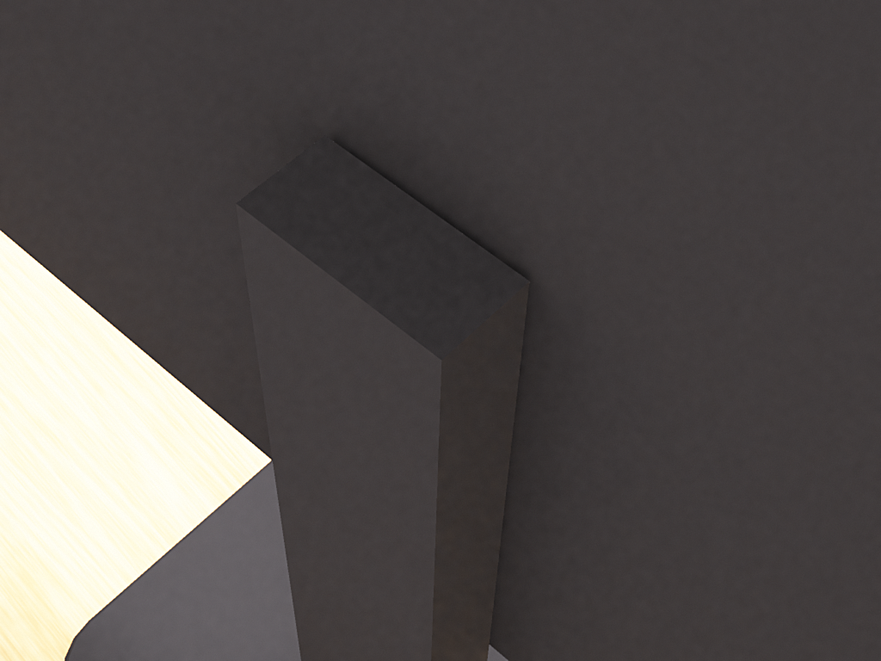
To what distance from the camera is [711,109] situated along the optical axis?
0.22 m

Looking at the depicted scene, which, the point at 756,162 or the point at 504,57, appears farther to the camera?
the point at 504,57

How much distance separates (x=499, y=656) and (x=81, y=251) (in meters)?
0.20

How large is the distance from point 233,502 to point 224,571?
0.03 metres

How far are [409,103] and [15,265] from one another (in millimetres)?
399

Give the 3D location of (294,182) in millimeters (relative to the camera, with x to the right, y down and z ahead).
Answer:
(-29, -30, 298)

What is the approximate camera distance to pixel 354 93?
0.29 metres

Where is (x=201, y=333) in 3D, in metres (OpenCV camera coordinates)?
(-0.070, 0.001, 0.435)

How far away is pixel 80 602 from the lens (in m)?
0.55

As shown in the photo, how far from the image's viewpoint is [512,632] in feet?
1.34

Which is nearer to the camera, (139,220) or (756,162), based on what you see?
(756,162)

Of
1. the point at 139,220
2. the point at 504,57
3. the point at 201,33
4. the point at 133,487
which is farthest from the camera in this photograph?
the point at 133,487

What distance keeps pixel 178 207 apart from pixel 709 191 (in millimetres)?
191

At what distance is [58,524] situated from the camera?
0.57 m

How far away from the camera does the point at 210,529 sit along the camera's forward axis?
0.56 m

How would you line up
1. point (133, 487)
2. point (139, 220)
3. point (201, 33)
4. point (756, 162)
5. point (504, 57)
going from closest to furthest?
point (756, 162) < point (504, 57) < point (201, 33) < point (139, 220) < point (133, 487)

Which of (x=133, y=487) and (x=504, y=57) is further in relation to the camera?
(x=133, y=487)

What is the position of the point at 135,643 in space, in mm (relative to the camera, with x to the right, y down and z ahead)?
(-108, 111, 528)

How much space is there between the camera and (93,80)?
0.38m

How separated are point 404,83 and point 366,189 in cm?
2.9

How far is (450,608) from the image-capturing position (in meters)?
0.37

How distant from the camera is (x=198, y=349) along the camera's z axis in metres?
0.45

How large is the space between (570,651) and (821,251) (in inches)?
7.56
